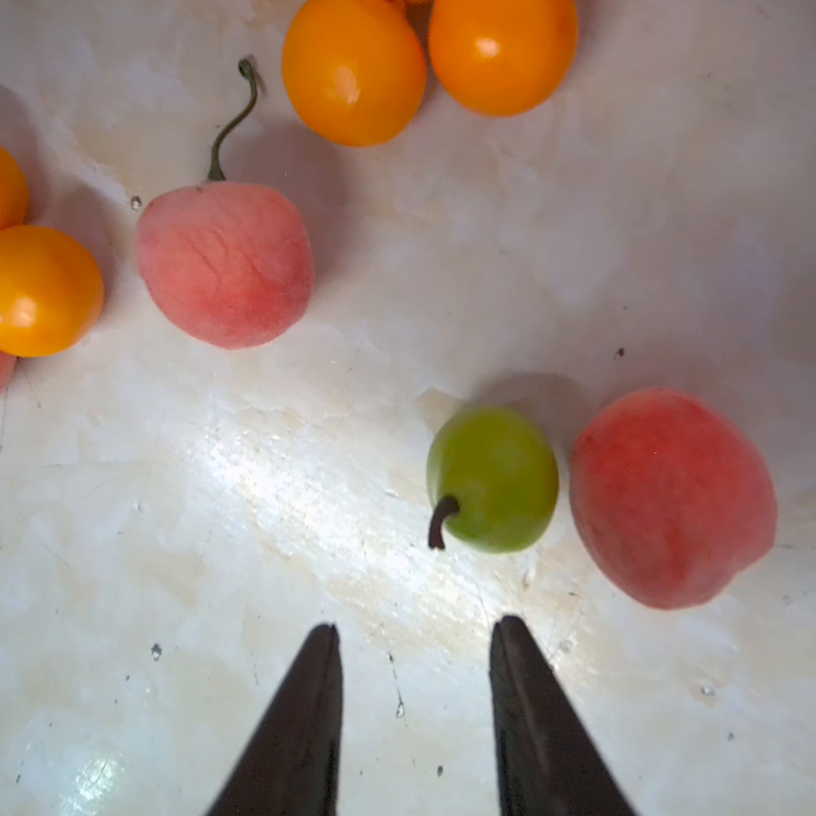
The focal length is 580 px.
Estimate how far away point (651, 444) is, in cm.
11.8
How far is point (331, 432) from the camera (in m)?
0.161
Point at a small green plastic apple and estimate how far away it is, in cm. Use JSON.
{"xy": [492, 478], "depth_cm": 12.5}
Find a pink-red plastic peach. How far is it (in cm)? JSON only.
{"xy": [671, 495], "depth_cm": 11.1}
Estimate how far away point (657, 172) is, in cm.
14.2
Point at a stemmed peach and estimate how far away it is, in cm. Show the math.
Location: (223, 263)
Opposite edges: (136, 237), (280, 193)
Size in pixels = sqrt((280 - 136)^2 + (237 - 193)^2) = 151 px
Actual size ≈ 3.1 cm
Distance from the camera = focal length * actual size / size in pixels = 580 * 3.1 / 151 = 11.9 cm
